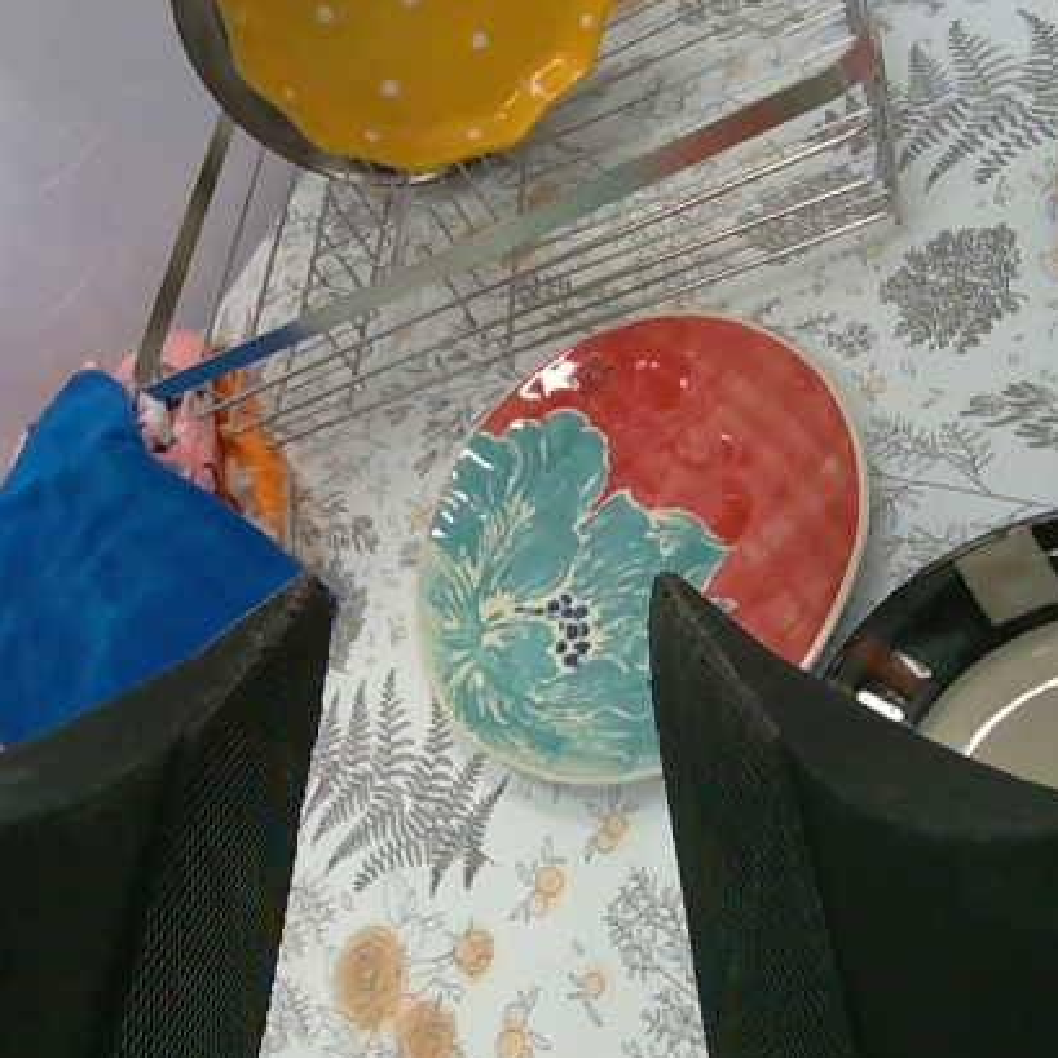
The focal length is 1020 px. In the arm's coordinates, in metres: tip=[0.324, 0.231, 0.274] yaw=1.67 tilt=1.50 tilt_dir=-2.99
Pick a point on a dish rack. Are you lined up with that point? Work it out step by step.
Dish rack: pixel (720, 143)
Spot straight below the gripper: (963, 908)
Offset right in the image ≈ 0.004 m
Offset up in the image ≈ 0.252 m
Image right, in the arm's axes = (cos(yaw), sin(yaw)) = (cos(1.67), sin(1.67)) = (-0.099, 0.995)
Image up, in the arm's axes = (-sin(yaw), cos(yaw)) = (-0.995, -0.099)
Move = offset right * image right + offset up * image up = 0.004 * (-0.099, 0.995) + 0.252 * (-0.995, -0.099) = (-0.251, -0.021) m
Goal = tip + move = (0.324, 0.231) + (-0.251, -0.021) = (0.073, 0.210) m
Length of the move = sqrt((-0.251)^2 + (-0.021)^2) = 0.252 m
Lined up (within 0.02 m)? 0.252 >= 0.02, so no
